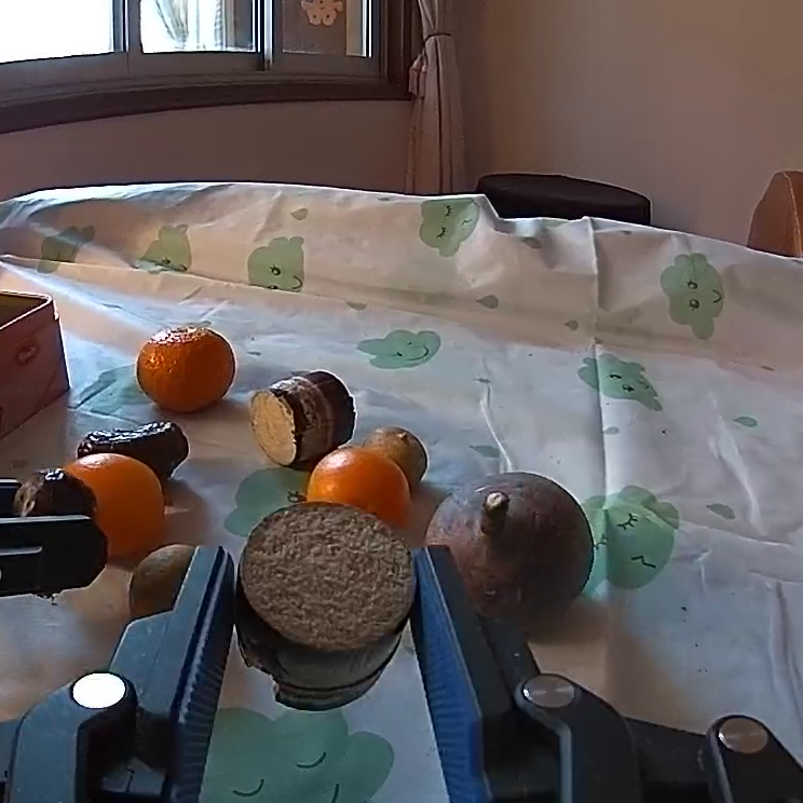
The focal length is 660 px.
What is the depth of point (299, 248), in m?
0.459
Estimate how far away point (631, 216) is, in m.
1.826
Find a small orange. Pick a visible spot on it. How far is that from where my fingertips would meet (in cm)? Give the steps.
Where the fingertips would meet: at (321, 574), depth ≈ 12.9 cm
Small orange: at (359, 478), depth ≈ 21.2 cm
Forward = object depth - fingertip depth = 21.2 - 12.9 = 8.3 cm
Right of the fingertips ≈ 1.3 cm
Down from the fingertips ≈ -0.9 cm
Straight-line distance = √(forward² + right² + down²) = √(8.3² + 1.3² + (-0.9)²) = 8.4 cm
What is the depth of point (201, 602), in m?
0.096
